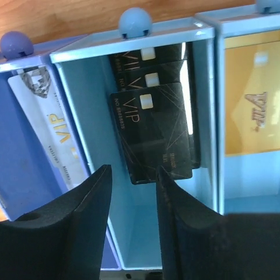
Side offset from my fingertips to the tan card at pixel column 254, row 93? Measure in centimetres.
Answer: Right by 9.0cm
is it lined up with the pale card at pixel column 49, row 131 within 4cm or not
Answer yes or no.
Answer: No
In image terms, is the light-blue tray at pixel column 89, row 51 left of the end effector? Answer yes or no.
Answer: Yes
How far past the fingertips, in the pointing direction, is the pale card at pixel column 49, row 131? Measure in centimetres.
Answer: 5.9cm
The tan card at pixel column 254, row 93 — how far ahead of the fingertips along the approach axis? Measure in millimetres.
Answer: 65mm
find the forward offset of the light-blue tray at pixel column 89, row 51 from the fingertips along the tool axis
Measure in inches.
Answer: 0.8in
